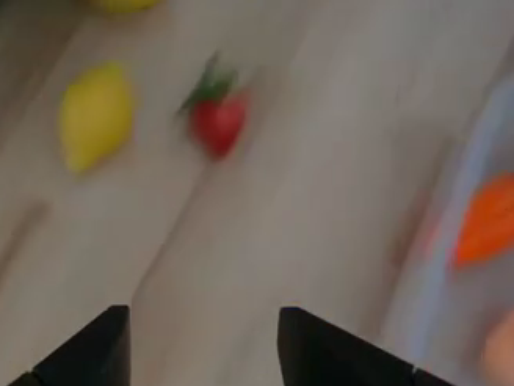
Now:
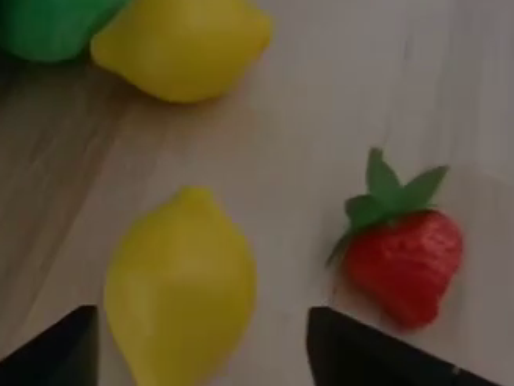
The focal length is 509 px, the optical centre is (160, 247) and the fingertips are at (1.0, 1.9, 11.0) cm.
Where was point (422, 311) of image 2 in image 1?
[219, 152]
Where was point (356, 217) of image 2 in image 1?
[192, 97]
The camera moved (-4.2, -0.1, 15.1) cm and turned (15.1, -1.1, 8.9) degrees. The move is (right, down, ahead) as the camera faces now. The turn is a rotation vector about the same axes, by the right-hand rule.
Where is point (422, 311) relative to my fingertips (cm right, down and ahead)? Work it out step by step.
In image 1: (219, 152)
Lens distortion: small
Corrected for the turn = (219, 152) rotated by (-15.1, 1.1, -8.9) degrees = (223, 278)
Shift in x = 223 − 422 = -199 px
Pixels from centre = 223 − 160 = 63 px
Depth = (focal length × move right − pixels from centre × move ahead) ÷ shift = (509 × (-4.2) − 63 × 15.1) ÷ (-199) = (-2137.8 − 951.3) ÷ (-199) = -3089.1 ÷ (-199) = 15.5 cm
Right of the camera = (x − centre x) × depth ÷ focal length = (422 − 160) × 15.5 ÷ 509 = 8.0 cm
Down from the camera = (y − centre y) × depth ÷ focal length = (311 − 247) × 15.5 ÷ 509 = 1.9 cm
Offset = (right, down, depth) − fingertips = (8.0, 1.9, 15.5) − (1.0, 1.9, 11.0) = (7.0, 0.0, 4.5) cm
If I closed now, would that point be between the fingertips? no
